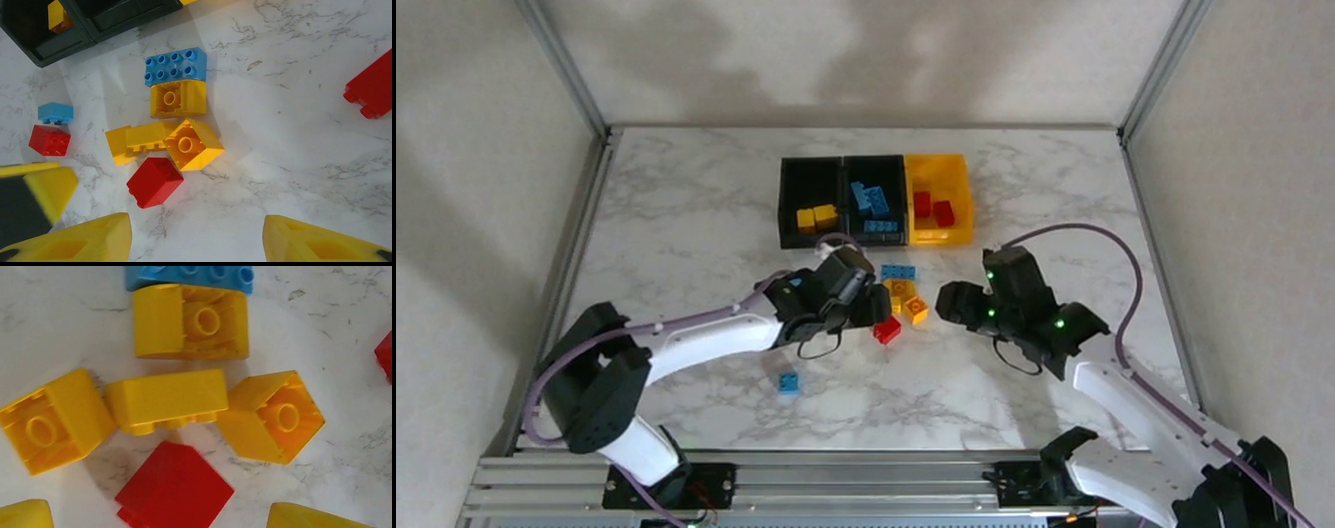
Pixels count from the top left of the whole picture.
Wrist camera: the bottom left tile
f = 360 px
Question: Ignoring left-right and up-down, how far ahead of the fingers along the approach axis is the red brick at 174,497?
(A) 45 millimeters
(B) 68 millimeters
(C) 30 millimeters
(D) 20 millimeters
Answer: A

